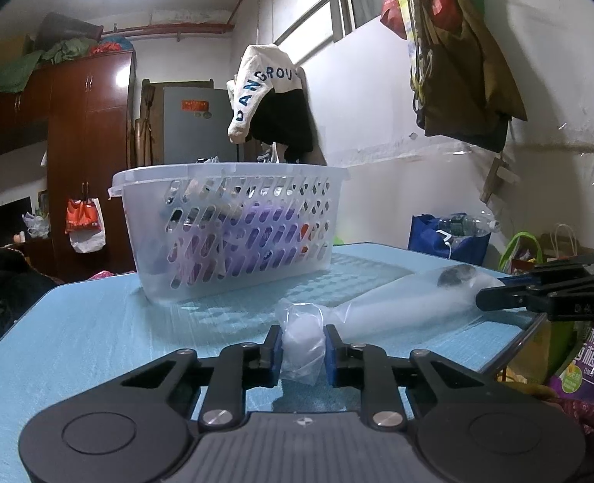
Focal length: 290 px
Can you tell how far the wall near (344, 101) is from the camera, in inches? 48.1
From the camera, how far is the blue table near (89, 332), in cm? 18.9
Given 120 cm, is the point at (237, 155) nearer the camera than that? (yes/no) No
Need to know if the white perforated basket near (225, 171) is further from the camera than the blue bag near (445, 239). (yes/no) No
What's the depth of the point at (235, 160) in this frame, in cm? 273.5
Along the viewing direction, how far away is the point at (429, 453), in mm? 41
